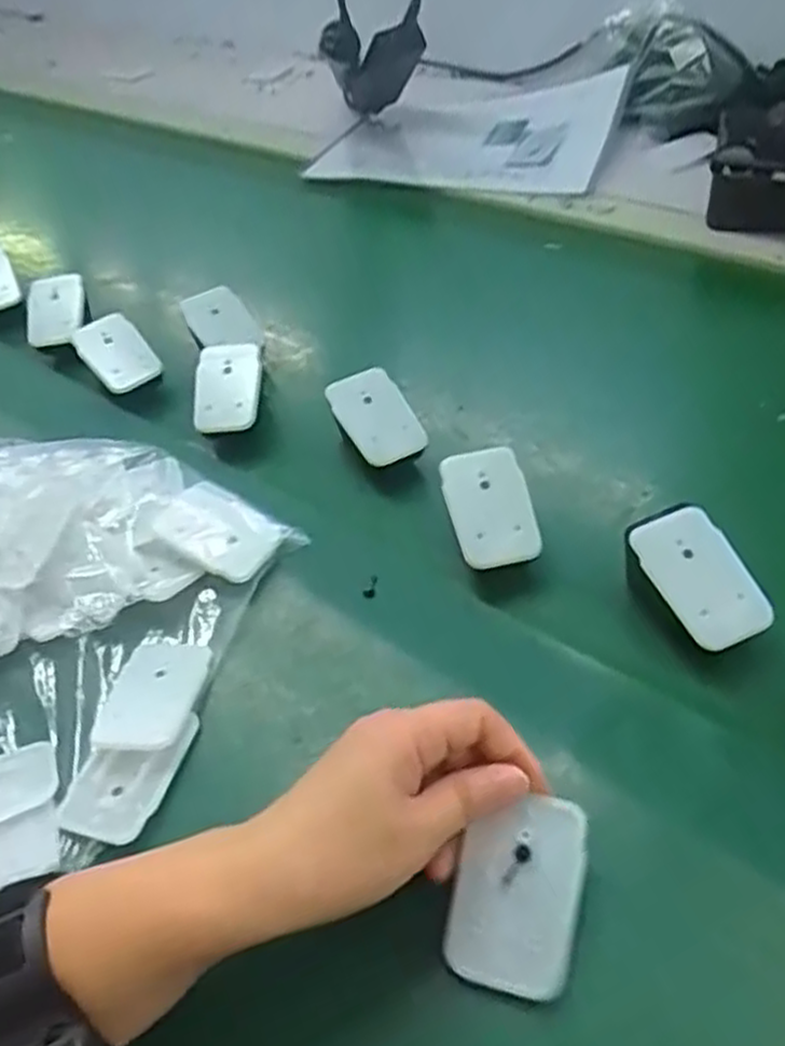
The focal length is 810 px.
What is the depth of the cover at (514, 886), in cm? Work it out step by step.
Opposite edges: (535, 795), (499, 992)
True size ≈ 7.6 cm
Size in the image = √((535 - 499)² + (992 - 795)²) = 200 px
Distance from the camera = focal length × true size / size in the image = 810 × 7.6 / 200 = 30.8 cm
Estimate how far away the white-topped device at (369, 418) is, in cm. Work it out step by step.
Opposite edges: (350, 376), (403, 460)
True size ≈ 6.3 cm
Size in the image = √((403 - 350)² + (460 - 376)²) = 99 px
Distance from the camera = focal length × true size / size in the image = 810 × 6.3 / 99 = 51.5 cm
